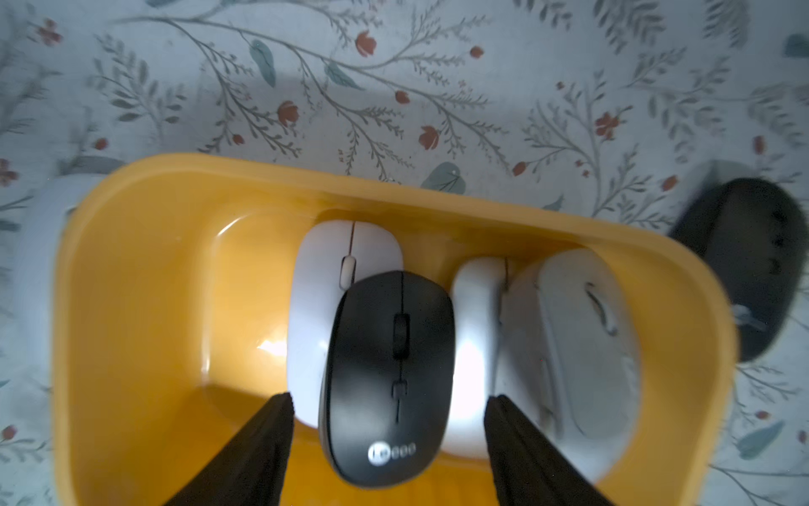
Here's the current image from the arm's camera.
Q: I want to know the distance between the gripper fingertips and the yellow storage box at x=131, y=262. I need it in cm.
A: 11.8cm
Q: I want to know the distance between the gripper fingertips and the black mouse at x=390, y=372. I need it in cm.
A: 1.9cm
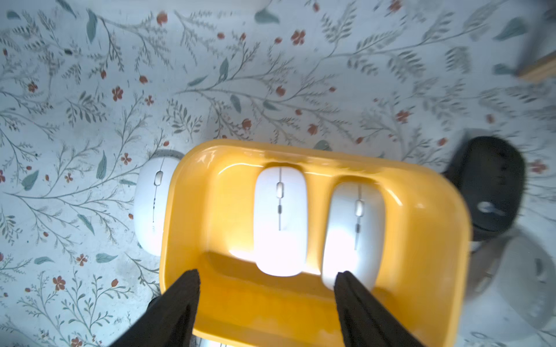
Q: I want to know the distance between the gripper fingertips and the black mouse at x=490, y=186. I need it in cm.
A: 23.1cm
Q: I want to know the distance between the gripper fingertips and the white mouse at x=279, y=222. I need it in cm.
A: 10.5cm
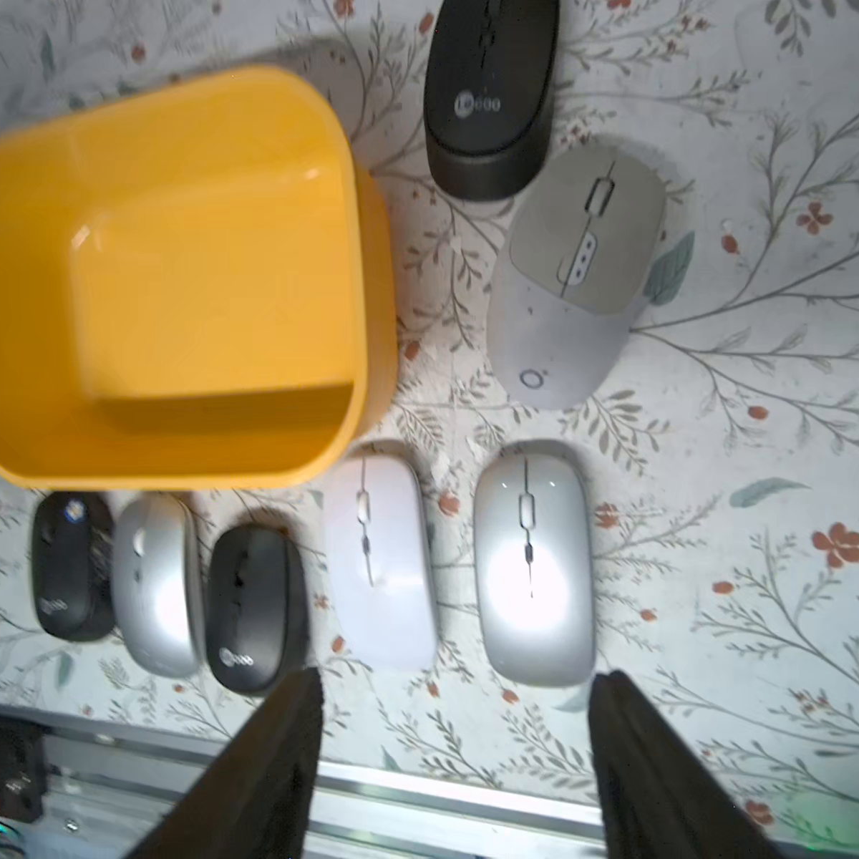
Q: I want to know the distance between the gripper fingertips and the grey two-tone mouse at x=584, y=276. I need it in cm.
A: 16.0cm
